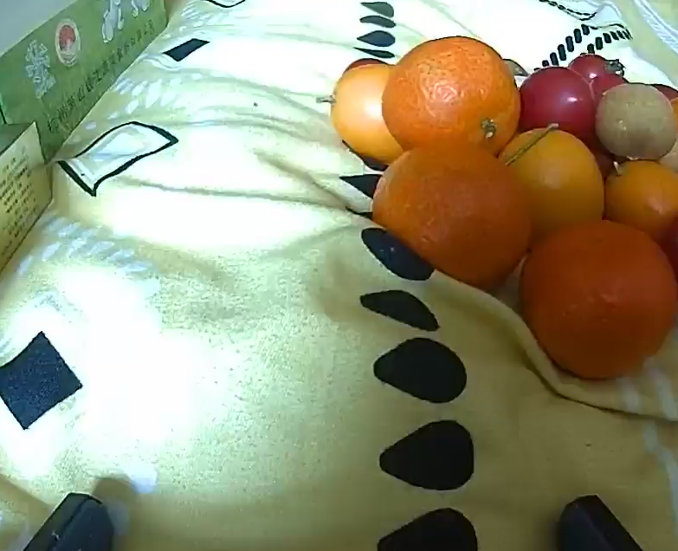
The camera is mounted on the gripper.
1. What's the camera depth reading for the yellow patterned cloth at x=209, y=311?
[a] 62 millimetres
[b] 433 millimetres
[c] 226 millimetres
[d] 118 millimetres
d
2. distance from camera to the surface at x=648, y=543?
[a] 81 millimetres
[b] 42 millimetres
a
3. Assess if the surface at x=50, y=497 is at a larger distance from the camera than the surface at x=265, y=45.
[a] Yes
[b] No
b
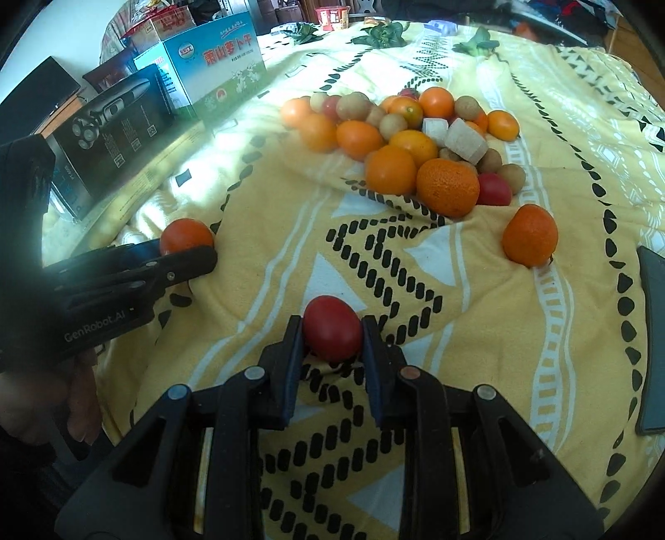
4. What's the camera depth reading for the small red fruit at x=331, y=333?
[a] 49 millimetres
[b] 12 millimetres
[c] 100 millimetres
[d] 24 millimetres
c
5. distance from camera to the surface at x=183, y=185?
[a] 217 millimetres
[b] 109 millimetres
[c] 55 millimetres
a
6. Assess if the surface at x=209, y=402 is at a larger distance from the camera than the surface at x=477, y=185.
[a] Yes
[b] No
b
